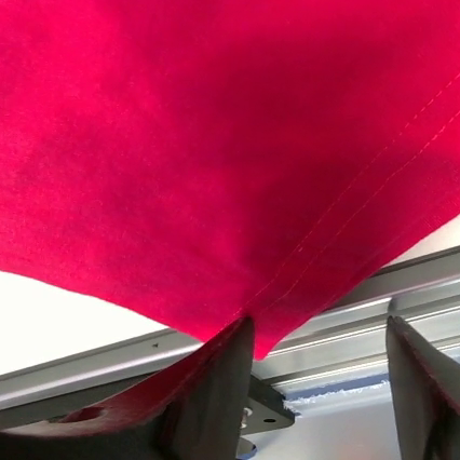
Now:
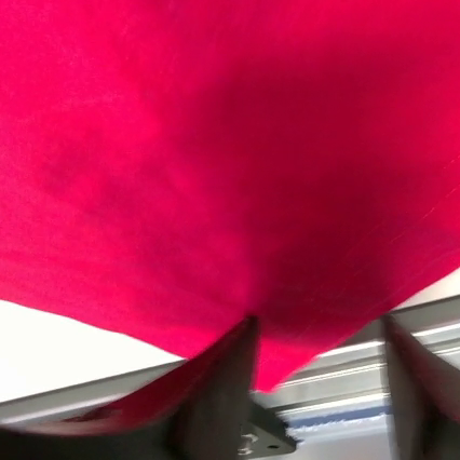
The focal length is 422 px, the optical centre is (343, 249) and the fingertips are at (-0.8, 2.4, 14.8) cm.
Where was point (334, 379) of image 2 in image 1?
[331, 345]
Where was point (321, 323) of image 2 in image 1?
[315, 279]
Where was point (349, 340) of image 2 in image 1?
[346, 300]
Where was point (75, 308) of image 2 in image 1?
[34, 265]
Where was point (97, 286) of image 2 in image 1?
[60, 239]
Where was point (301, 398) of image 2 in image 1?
[298, 368]
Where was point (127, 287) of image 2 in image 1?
[95, 240]
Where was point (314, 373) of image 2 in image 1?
[310, 338]
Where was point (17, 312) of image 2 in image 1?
out of view
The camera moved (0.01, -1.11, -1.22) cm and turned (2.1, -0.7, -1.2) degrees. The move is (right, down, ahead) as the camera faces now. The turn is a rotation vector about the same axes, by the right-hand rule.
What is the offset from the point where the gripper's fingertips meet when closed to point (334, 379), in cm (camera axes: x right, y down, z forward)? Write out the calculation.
In image 1: (331, 345)
Lens distortion: small
Without the rotation = (331, 345) rotated by (-2.1, 0.7, 1.2) degrees = (334, 361)
Disparity in y = 361 - 379 = -18 px
Pixels from centre = 361 - 249 = 112 px
Depth = (focal length * move down - pixels from centre * move ahead) / disparity = (422 * (-1.11) - 112 * (-1.22)) / (-18) = (-468.42 - (-136.64)) / (-18) = -331.78 / (-18) = 18.4 cm
Right of the camera = (x - centre x) * depth / focal length = (334 - 343) * 18.4 / 422 = -0.4 cm
Down from the camera = (y - centre y) * depth / focal length = (379 - 249) * 18.4 / 422 = 5.7 cm
From the fingertips = (right, down, depth) - fingertips = (-0.4, 5.7, 18.4) - (-0.8, 2.4, 14.8) = (0.4, 3.3, 3.6) cm
Between the fingers? no
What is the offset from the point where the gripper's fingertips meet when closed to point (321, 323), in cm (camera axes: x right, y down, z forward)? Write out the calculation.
In image 1: (315, 279)
Lens distortion: small
Without the rotation = (315, 279) rotated by (-2.1, 0.7, 1.2) degrees = (319, 294)
Disparity in y = 294 - 323 = -29 px
Pixels from centre = 294 - 249 = 45 px
Depth = (focal length * move down - pixels from centre * move ahead) / disparity = (422 * (-1.11) - 45 * (-1.22)) / (-29) = (-468.42 - (-54.9)) / (-29) = -413.52 / (-29) = 14.3 cm
Right of the camera = (x - centre x) * depth / focal length = (321 - 343) * 14.3 / 422 = -0.7 cm
Down from the camera = (y - centre y) * depth / focal length = (323 - 249) * 14.3 / 422 = 2.5 cm
From the fingertips = (right, down, depth) - fingertips = (-0.7, 2.5, 14.3) - (-0.8, 2.4, 14.8) = (0.1, 0.1, -0.5) cm
Between the fingers? yes
